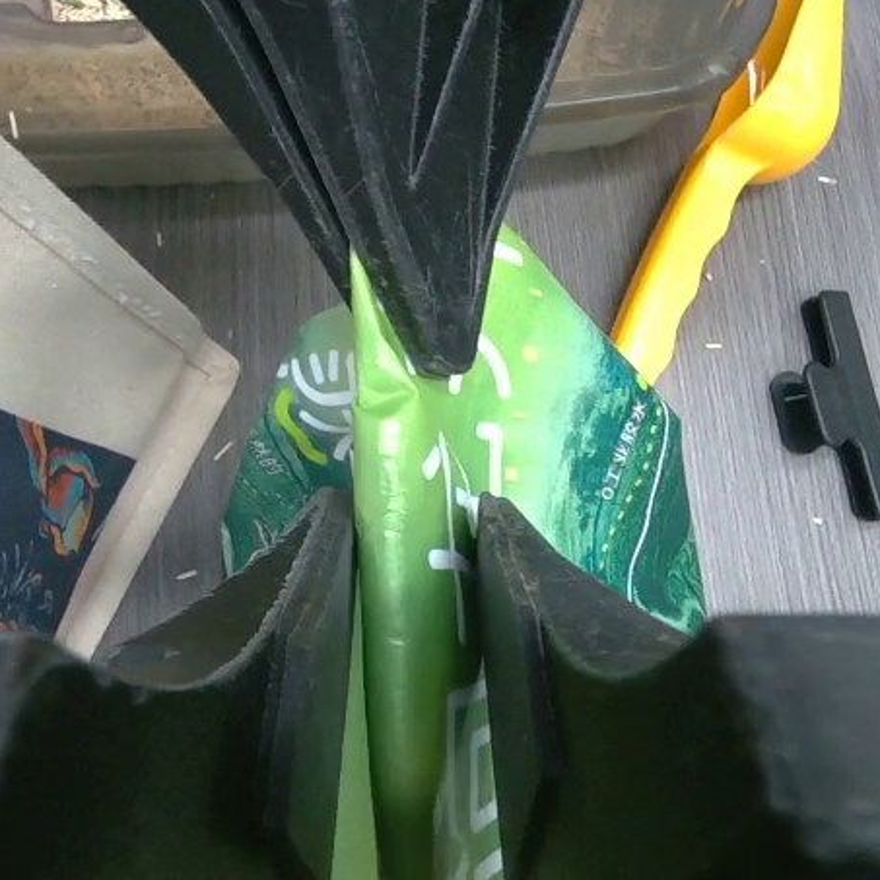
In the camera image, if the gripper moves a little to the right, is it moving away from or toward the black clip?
toward
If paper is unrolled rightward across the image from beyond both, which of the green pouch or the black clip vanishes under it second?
the black clip
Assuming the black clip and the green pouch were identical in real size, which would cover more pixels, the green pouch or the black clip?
the green pouch
